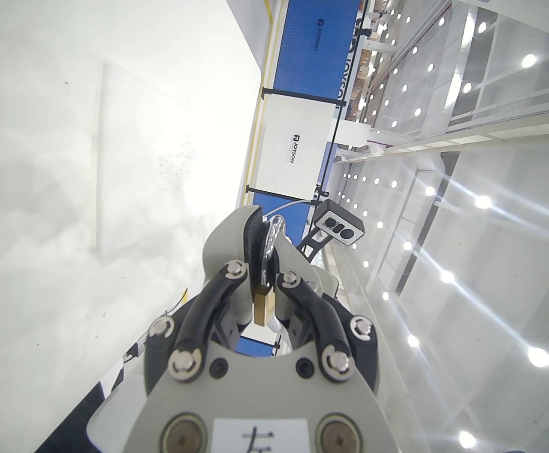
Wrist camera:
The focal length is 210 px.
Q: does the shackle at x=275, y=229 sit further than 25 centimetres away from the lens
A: no
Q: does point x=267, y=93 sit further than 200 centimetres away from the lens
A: yes
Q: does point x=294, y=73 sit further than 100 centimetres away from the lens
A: yes
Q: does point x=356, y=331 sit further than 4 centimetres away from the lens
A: yes
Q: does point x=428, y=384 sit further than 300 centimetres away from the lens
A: yes
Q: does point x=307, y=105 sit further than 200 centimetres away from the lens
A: yes
